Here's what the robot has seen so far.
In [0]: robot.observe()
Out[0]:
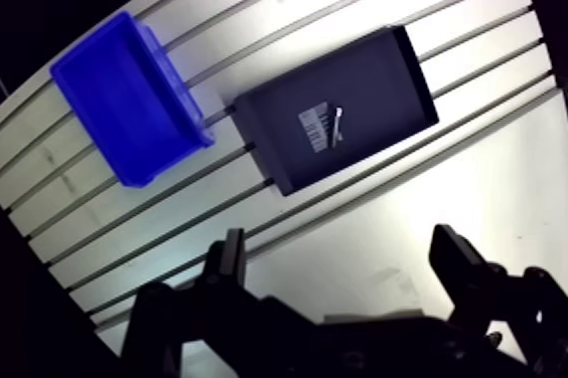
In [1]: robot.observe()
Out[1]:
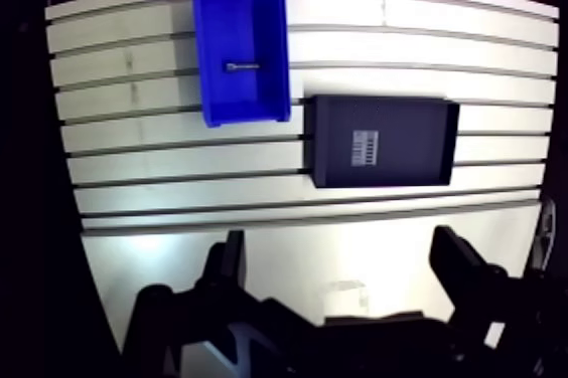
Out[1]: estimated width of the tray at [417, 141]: 13 cm.
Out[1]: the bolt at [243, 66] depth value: 47 cm.
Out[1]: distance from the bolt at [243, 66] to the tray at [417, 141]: 27 cm.
